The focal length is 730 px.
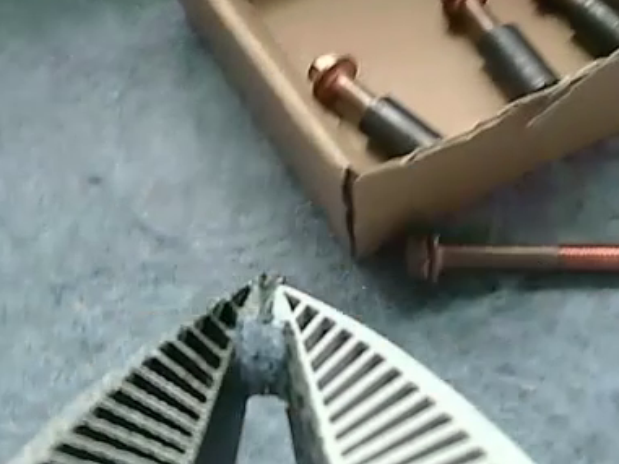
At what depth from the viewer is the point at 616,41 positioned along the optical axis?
10.59 inches

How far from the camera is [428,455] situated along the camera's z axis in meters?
0.086

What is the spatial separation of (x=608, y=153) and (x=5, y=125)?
0.232 meters

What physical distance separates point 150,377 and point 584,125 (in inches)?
7.51

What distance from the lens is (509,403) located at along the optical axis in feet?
0.699

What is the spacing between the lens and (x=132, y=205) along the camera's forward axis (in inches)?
10.47

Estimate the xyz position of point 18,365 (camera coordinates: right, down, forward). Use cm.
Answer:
(-9.1, 4.2, 23.5)

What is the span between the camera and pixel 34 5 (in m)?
0.338

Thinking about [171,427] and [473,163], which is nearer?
[171,427]

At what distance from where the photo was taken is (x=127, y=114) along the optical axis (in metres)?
0.293

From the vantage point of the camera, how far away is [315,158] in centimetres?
21.7

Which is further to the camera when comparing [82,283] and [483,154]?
[82,283]

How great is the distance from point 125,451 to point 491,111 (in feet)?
0.707

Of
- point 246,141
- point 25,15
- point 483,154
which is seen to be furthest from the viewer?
point 25,15

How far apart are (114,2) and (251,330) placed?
0.268 m

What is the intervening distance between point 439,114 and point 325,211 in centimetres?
6.5

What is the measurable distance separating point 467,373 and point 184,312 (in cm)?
9.0

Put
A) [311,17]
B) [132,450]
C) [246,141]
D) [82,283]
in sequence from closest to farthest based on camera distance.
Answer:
[132,450], [82,283], [246,141], [311,17]

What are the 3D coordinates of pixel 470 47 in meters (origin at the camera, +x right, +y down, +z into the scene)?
(0.065, -0.074, 0.291)

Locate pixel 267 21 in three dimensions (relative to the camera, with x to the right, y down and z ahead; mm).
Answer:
(-18, -91, 311)

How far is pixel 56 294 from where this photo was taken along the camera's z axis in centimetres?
24.8

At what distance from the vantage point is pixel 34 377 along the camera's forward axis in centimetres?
23.2

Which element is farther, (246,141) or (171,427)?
(246,141)
